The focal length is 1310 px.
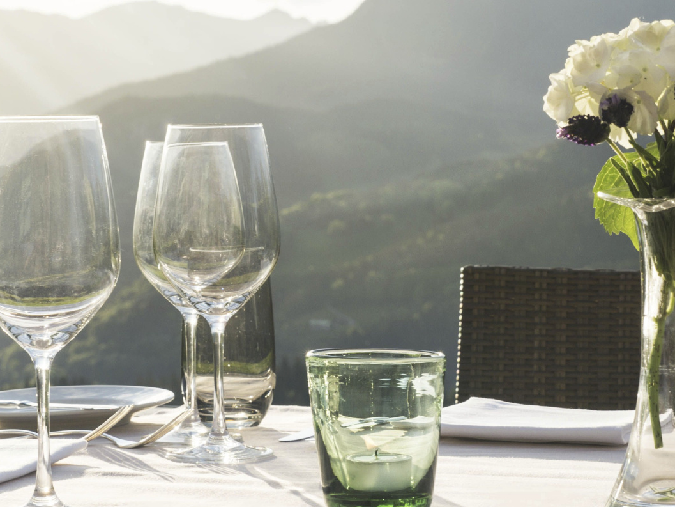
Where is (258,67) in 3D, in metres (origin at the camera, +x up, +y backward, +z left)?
(1.52, -10.62, 0.64)

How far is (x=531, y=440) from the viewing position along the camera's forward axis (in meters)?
1.33

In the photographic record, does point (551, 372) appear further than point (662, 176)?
Yes

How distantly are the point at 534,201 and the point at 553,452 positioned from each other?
8.55m

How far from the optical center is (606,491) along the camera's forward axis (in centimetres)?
107

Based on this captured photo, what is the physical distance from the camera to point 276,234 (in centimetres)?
122

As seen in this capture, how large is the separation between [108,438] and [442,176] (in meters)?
9.01

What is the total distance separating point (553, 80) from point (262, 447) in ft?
1.79

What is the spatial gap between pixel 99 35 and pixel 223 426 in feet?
29.3

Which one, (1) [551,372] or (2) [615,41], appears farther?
(1) [551,372]

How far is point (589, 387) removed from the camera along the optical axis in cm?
219

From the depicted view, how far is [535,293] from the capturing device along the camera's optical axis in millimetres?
2226

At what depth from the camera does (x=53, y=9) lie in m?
9.82

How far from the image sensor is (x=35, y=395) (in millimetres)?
1529

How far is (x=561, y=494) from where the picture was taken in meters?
1.06

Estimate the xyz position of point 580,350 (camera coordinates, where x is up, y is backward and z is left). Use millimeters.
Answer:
(-159, -2189, -401)

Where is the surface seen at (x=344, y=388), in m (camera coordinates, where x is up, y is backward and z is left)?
(-0.10, -0.93, 0.00)

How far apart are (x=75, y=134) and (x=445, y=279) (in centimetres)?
885

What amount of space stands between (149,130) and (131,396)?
802 centimetres

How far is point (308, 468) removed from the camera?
120 centimetres
